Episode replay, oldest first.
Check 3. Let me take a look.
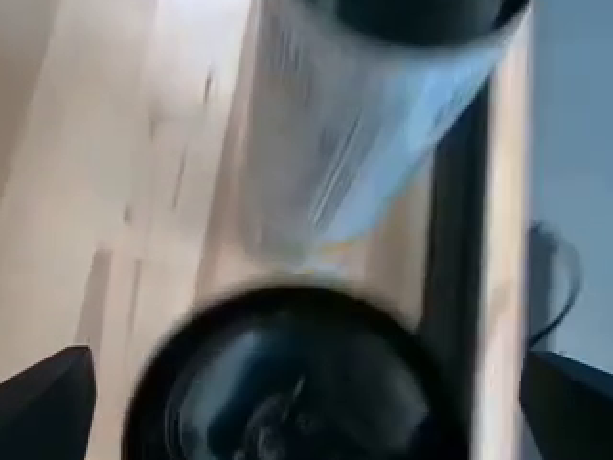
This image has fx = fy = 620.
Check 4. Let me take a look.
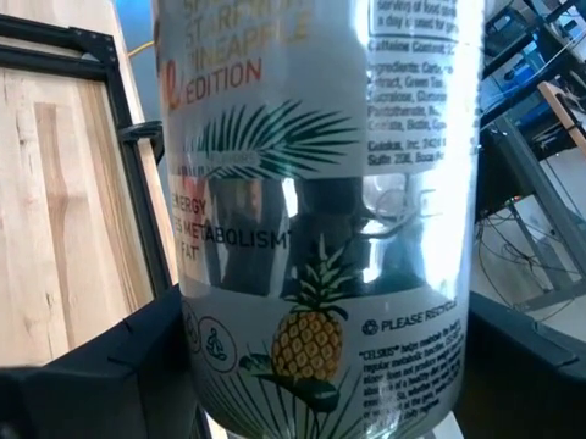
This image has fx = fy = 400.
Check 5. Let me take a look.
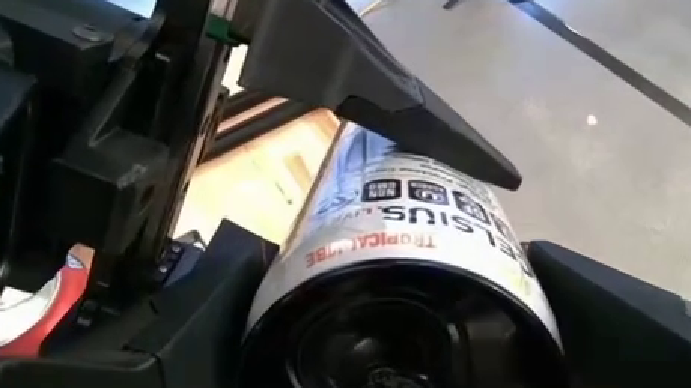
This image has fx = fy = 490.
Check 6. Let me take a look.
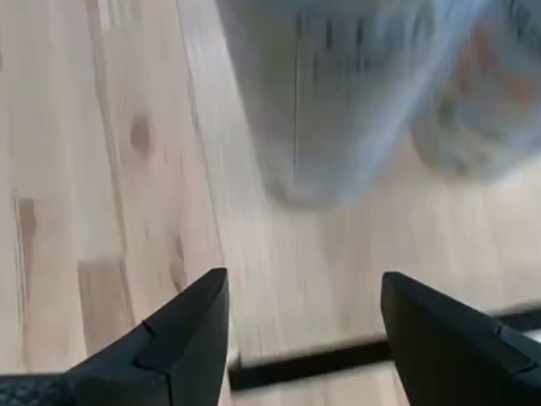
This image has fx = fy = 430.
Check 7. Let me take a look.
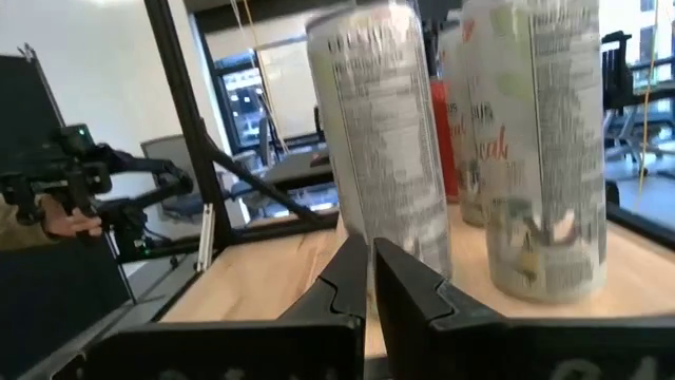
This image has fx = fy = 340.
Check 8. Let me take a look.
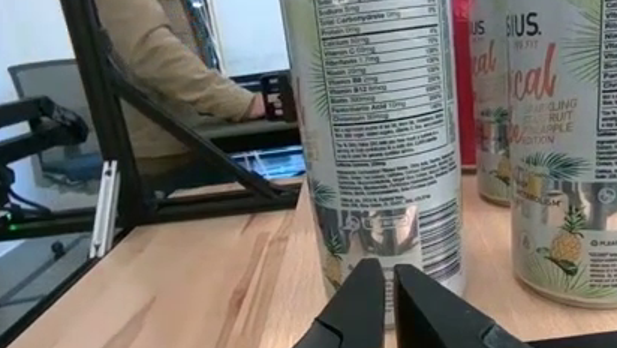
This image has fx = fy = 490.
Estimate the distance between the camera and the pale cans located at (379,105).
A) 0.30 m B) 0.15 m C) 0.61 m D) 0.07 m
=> B
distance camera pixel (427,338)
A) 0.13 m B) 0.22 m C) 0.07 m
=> C
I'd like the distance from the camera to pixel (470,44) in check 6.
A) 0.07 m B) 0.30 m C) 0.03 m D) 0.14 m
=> D
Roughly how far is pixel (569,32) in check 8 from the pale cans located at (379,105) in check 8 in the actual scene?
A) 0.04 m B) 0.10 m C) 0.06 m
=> C
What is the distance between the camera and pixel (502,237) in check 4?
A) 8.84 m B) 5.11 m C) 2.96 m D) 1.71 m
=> C
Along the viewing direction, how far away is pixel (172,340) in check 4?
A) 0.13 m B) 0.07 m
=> B
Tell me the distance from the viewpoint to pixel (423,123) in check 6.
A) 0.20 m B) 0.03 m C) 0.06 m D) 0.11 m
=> A
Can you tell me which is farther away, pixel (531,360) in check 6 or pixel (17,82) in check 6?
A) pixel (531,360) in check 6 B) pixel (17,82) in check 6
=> B
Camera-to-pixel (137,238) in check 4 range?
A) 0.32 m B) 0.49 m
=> B
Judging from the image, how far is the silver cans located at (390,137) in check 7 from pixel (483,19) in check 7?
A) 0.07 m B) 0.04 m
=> A
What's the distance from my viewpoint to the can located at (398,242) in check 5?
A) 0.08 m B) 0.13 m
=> A
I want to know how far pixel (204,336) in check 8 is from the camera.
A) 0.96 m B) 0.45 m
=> B
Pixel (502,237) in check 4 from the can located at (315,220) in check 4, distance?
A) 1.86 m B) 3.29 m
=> B
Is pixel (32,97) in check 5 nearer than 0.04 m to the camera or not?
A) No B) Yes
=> A
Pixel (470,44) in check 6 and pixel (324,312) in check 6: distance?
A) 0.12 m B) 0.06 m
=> A
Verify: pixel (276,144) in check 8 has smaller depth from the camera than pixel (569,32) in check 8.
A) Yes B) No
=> B
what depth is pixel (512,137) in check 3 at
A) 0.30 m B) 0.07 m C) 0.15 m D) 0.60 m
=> A
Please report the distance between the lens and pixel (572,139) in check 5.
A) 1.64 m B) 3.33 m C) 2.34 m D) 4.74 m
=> A
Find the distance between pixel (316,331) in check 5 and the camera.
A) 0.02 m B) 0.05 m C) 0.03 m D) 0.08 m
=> D
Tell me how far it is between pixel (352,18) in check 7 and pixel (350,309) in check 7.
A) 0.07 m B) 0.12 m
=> B
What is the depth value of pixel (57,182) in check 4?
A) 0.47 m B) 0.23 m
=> A
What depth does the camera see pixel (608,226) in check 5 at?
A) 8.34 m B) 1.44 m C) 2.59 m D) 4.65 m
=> B
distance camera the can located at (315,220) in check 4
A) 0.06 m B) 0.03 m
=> A
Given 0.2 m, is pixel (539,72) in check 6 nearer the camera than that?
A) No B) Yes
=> B
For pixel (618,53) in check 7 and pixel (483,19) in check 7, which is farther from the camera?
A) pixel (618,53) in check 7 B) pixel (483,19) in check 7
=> A
